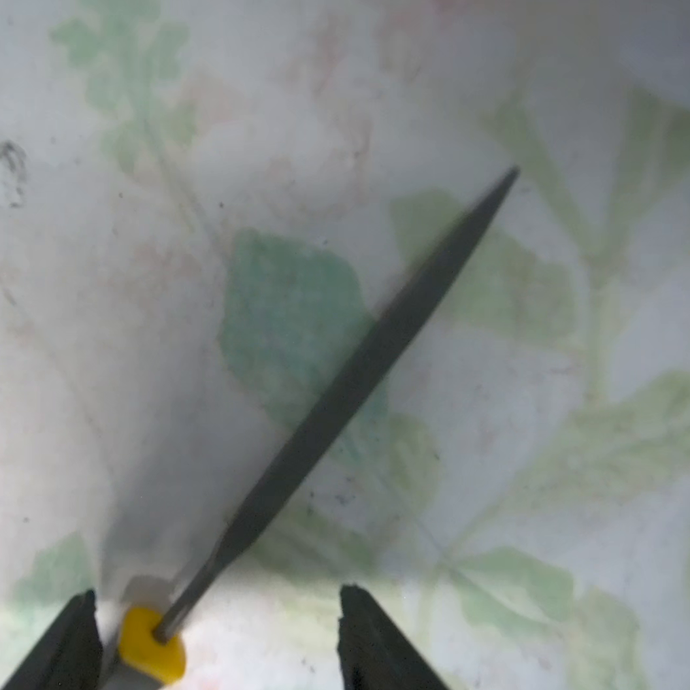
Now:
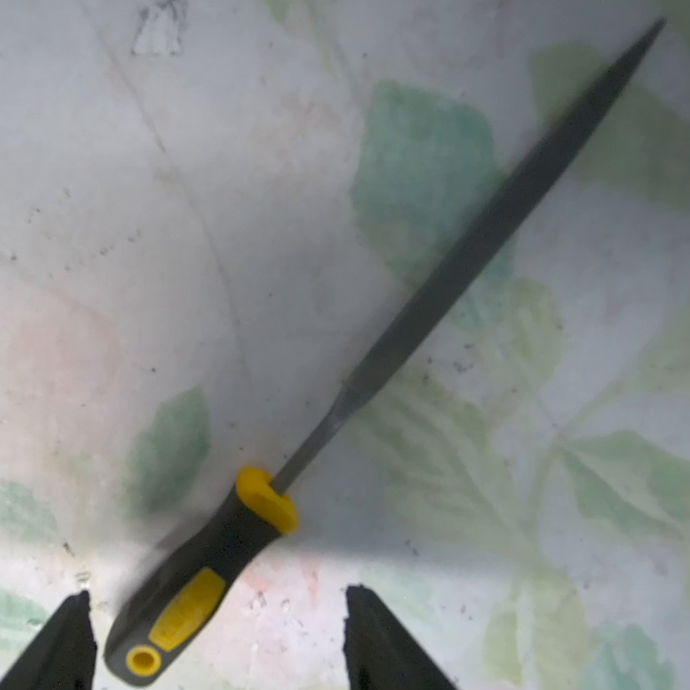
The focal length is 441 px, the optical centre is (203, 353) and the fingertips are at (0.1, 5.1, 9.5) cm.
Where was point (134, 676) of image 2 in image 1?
out of view
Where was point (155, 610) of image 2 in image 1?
out of view
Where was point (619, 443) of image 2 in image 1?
[500, 558]
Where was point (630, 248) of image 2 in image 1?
[499, 382]
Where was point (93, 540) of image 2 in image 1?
out of view
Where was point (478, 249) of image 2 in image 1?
[352, 389]
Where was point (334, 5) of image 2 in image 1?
[185, 155]
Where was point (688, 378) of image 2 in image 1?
[559, 496]
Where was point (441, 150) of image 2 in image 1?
[307, 296]
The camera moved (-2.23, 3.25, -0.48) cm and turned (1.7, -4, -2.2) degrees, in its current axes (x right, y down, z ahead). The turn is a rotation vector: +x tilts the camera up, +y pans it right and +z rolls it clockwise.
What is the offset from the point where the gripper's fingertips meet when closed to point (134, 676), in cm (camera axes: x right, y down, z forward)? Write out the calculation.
Same point in image 1: out of view, so can't triangulate
Depth by eye ~ 11.1 cm
Right of the camera ~ -1.7 cm
Down from the camera ~ 7.6 cm
Offset = (right, down, depth) - fingertips = (-1.7, 7.6, 11.1) - (0.1, 5.1, 9.5) = (-1.8, 2.5, 1.6) cm
Would the fingertips close on that exact spot? no
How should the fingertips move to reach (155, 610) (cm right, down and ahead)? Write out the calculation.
Same point in image 1: out of view, so can't triangulate
Depth by eye ~ 10.5 cm
Right of the camera ~ -1.1 cm
Down from the camera ~ 5.7 cm
Offset = (right, down, depth) - fingertips = (-1.1, 5.7, 10.5) - (0.1, 5.1, 9.5) = (-1.2, 0.6, 1.0) cm
Would the fingertips close on that exact spot? maybe
